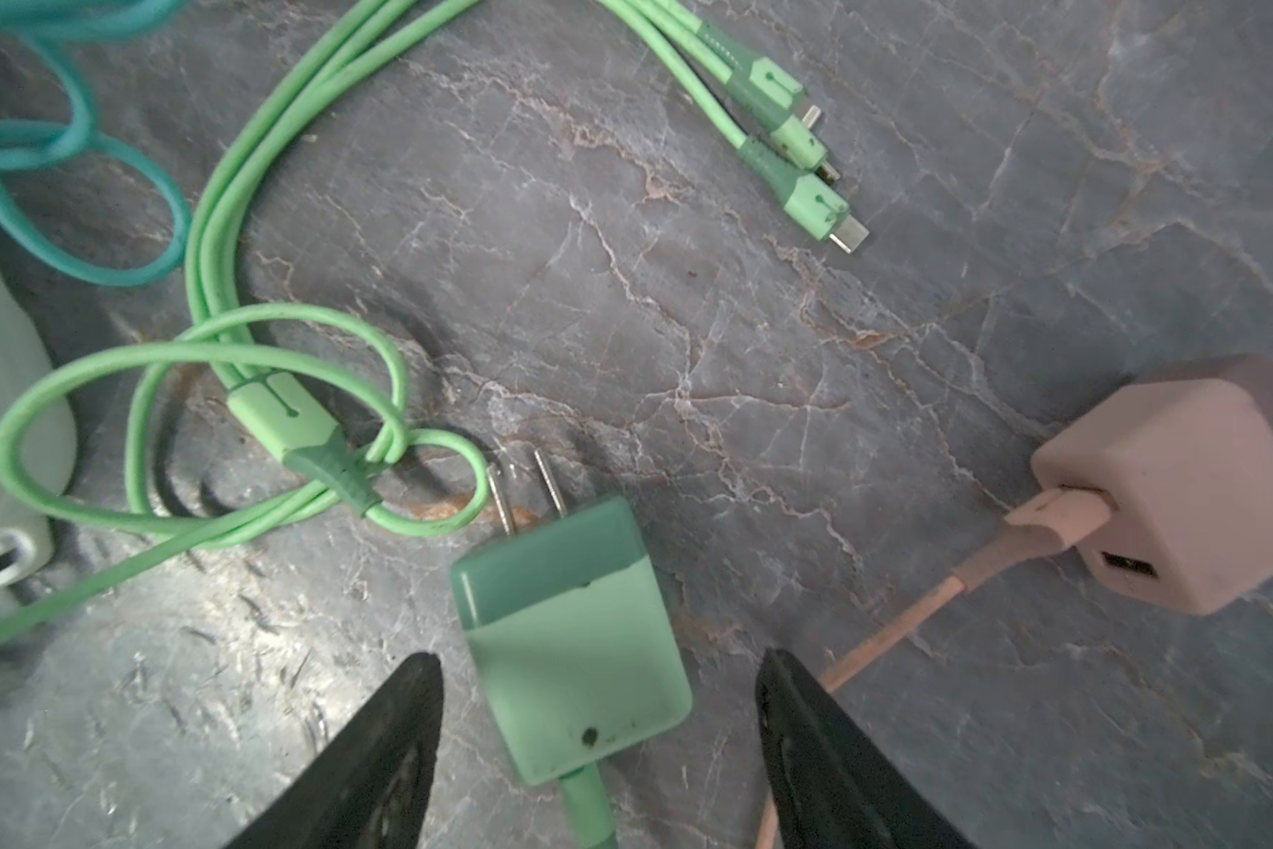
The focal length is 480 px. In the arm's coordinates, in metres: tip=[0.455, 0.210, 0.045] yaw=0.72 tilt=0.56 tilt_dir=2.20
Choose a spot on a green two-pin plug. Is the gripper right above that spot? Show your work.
Green two-pin plug: at (571, 634)
Spot straight below the gripper: (594, 680)
Error right in the picture ≈ -0.004 m
Error up in the picture ≈ 0.009 m
Picture right, in the arm's axes = (cos(yaw), sin(yaw)) = (cos(0.72), sin(0.72)) = (0.752, 0.659)
Picture up, in the arm's axes = (-sin(yaw), cos(yaw)) = (-0.659, 0.752)
Move = error right * picture right + error up * picture up = -0.004 * (0.752, 0.659) + 0.009 * (-0.659, 0.752) = (-0.009, 0.004) m
Target = tip + move = (0.455, 0.210) + (-0.009, 0.004) = (0.446, 0.214) m
Length of the move = sqrt((-0.009)^2 + 0.004^2) = 0.010 m
Lined up (within 0.02 m)? 0.010 < 0.02, so yes
